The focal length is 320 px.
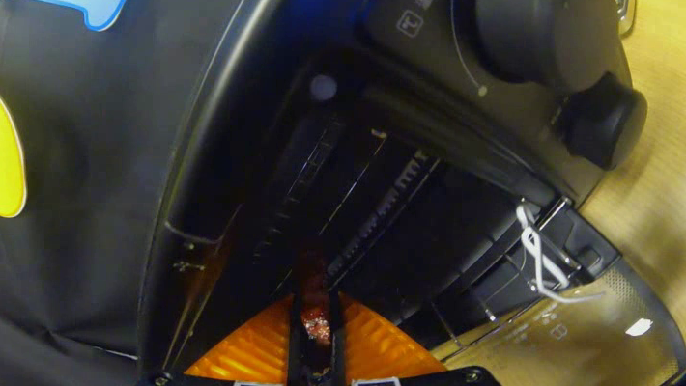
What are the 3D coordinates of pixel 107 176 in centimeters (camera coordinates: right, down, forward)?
(-33.7, -2.1, 35.1)

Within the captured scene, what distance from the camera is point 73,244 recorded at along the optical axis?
1.253 feet

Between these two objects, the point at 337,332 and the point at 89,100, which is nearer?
the point at 337,332

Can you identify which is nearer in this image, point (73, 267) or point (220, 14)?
point (220, 14)

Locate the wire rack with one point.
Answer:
(385,203)

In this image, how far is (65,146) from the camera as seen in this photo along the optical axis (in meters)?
0.30

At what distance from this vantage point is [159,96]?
318mm

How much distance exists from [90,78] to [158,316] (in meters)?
0.39

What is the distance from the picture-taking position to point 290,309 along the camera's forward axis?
0.343ft

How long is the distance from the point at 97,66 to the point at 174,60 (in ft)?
0.36

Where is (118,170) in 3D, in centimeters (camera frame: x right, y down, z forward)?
(-31.6, -3.1, 35.3)

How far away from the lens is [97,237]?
1.294 ft

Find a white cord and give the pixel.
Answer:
[535,252]

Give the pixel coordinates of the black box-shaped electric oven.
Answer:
(270, 58)

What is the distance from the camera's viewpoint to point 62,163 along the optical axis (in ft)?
1.02

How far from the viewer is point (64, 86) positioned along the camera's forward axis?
256 mm

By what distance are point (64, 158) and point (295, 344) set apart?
460 mm

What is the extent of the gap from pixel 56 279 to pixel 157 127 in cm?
44.1

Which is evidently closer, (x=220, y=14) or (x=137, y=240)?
(x=220, y=14)

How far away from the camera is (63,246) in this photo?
374mm
